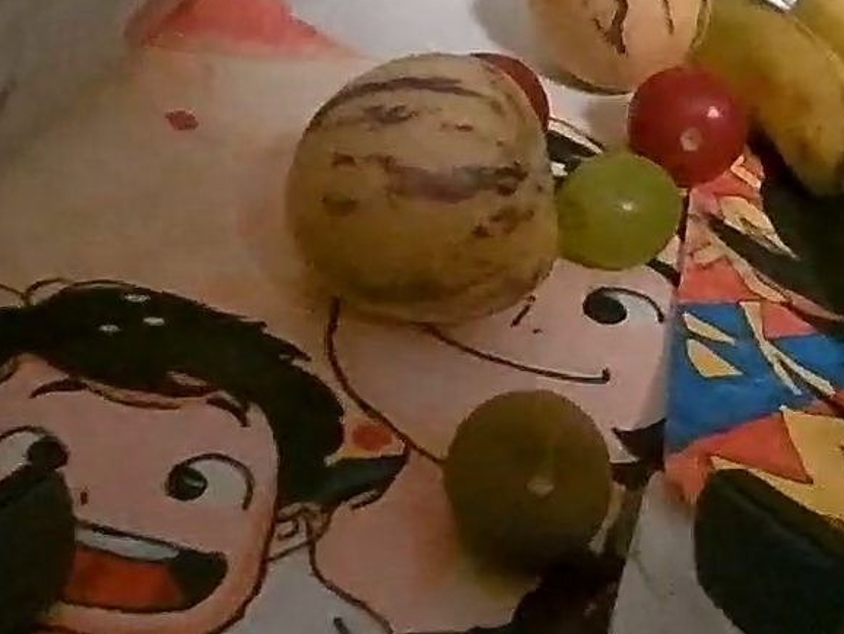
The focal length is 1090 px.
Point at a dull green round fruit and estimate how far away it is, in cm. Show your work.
Pixel: (530, 469)
Edge pixels: (501, 394), (557, 562)
Size in the image = sqrt((557 - 501)**2 + (562 - 394)**2) = 177 px
Actual size ~ 2.8 cm
Distance = focal length * actual size / size in the image = 1090 * 2.8 / 177 = 17.2 cm
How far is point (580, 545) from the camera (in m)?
0.164
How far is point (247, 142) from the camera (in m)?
0.248
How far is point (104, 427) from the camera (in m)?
0.177
